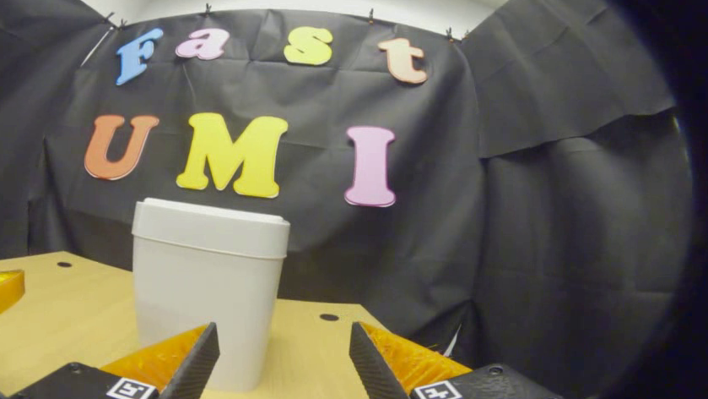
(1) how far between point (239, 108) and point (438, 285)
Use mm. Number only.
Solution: 980
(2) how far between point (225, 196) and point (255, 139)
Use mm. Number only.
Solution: 240
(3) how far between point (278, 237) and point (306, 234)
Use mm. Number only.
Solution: 530
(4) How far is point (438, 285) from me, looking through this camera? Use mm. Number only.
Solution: 866
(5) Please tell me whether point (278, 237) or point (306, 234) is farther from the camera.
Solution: point (306, 234)
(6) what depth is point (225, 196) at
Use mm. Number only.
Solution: 799
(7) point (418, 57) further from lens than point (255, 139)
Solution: Yes
